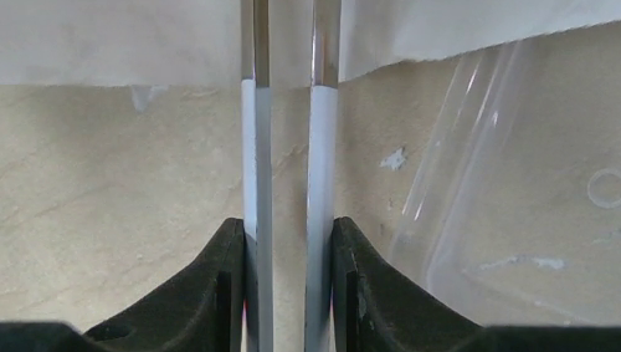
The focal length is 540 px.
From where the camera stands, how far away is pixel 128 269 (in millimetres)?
188

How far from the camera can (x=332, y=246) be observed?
13.5 cm

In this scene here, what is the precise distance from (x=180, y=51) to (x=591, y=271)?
0.465 ft

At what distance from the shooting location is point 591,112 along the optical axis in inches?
5.96

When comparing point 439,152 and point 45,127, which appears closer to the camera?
point 439,152

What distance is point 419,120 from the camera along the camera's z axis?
16.1cm

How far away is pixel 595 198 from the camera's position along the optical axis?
154 mm

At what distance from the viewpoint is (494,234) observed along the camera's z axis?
0.162 m

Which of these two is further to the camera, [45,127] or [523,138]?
[45,127]

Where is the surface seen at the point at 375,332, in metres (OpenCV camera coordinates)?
(0.009, 0.022, 0.075)

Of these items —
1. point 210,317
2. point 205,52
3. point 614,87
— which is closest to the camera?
point 210,317

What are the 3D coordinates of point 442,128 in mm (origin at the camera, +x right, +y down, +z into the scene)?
(39, -14, 160)

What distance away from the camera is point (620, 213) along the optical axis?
15.4cm

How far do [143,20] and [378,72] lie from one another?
7.8 cm

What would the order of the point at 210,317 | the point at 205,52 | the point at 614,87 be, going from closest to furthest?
the point at 210,317
the point at 614,87
the point at 205,52

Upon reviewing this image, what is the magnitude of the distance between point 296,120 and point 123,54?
0.204 ft

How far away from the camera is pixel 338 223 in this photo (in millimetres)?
137

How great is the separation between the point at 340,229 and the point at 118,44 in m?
0.101

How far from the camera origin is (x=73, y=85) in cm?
18.2

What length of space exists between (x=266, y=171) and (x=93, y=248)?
7.5 centimetres

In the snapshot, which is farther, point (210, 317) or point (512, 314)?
point (512, 314)

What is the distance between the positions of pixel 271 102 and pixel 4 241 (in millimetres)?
117

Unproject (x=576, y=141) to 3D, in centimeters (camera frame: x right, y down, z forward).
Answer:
(7.5, -1.0, 15.3)
